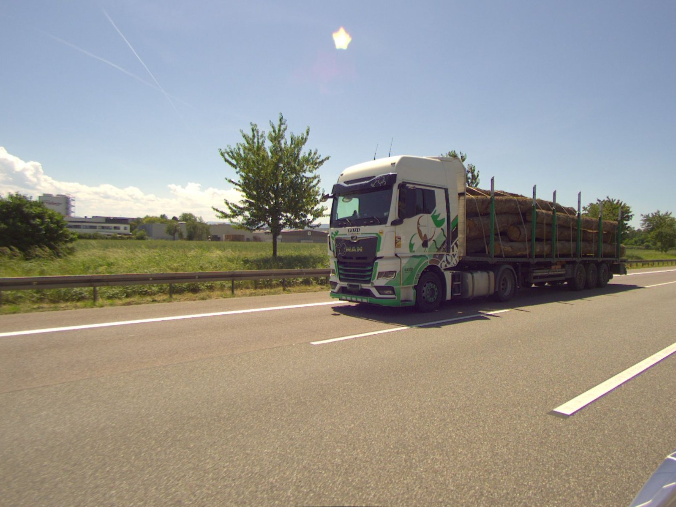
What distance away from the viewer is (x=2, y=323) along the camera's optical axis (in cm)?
838

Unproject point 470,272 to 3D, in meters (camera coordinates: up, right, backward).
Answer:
(-0.49, 3.66, -11.46)

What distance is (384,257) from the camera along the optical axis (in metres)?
9.89

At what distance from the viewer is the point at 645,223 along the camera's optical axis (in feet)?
233

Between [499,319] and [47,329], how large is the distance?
9060 millimetres

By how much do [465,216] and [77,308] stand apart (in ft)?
33.1

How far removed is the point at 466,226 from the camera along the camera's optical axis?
11.3 metres

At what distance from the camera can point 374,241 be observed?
1011 cm

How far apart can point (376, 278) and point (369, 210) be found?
2554 mm

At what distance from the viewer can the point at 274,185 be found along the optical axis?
2221 centimetres

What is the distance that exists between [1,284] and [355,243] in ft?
27.6

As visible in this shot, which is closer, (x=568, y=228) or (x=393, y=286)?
(x=393, y=286)

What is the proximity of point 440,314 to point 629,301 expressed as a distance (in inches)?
263

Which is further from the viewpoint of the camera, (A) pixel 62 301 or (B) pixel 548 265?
(B) pixel 548 265

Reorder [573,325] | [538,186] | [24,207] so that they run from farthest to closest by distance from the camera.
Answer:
[24,207] > [538,186] > [573,325]

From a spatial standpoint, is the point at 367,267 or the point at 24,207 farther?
the point at 24,207

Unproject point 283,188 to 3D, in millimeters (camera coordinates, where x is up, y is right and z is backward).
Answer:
(3116, -2697, -20895)

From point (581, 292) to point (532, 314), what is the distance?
6.55 meters

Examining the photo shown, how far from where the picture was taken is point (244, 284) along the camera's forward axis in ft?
53.5

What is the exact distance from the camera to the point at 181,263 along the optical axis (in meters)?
16.1

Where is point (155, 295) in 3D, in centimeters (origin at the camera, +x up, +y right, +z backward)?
(-131, -594, -1378)

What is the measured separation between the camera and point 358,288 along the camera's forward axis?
10.9m

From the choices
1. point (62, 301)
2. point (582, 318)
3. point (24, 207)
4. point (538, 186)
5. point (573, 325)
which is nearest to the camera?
point (573, 325)
